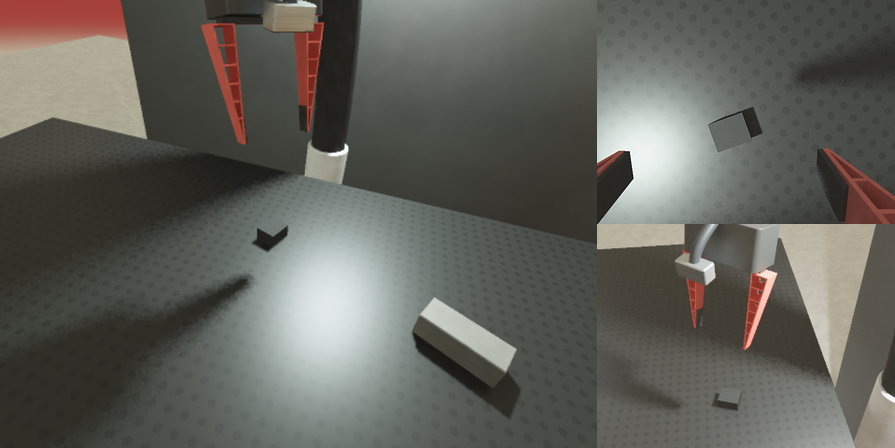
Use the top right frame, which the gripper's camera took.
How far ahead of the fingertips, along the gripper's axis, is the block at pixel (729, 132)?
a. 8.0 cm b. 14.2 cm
b.
